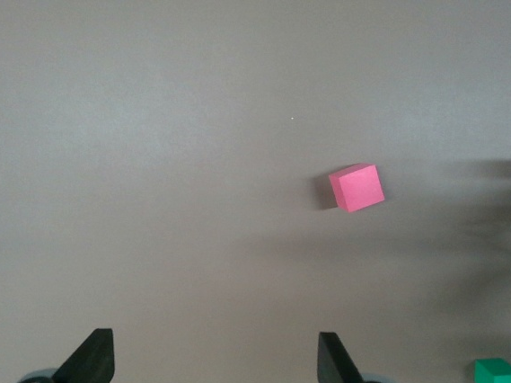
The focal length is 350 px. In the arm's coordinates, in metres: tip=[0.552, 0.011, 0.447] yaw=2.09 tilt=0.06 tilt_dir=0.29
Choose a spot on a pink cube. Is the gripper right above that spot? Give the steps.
Pink cube: pixel (356, 184)
Going straight down, the gripper lands at: (236, 216)
Error right in the picture ~ 0.189 m
Error up in the picture ~ 0.056 m
Picture right, in the arm's axes = (cos(yaw), sin(yaw)) = (cos(2.09), sin(2.09)) = (-0.496, 0.868)
Picture up, in the arm's axes = (-sin(yaw), cos(yaw)) = (-0.868, -0.496)
Move = error right * picture right + error up * picture up = 0.189 * (-0.496, 0.868) + 0.056 * (-0.868, -0.496) = (-0.142, 0.136) m
New position = tip + move = (0.552, 0.011) + (-0.142, 0.136) = (0.410, 0.147) m
Distance to move = sqrt((-0.142)**2 + 0.136**2) = 0.197 m
Lined up (within 0.02 m)? 0.197 >= 0.02, so no
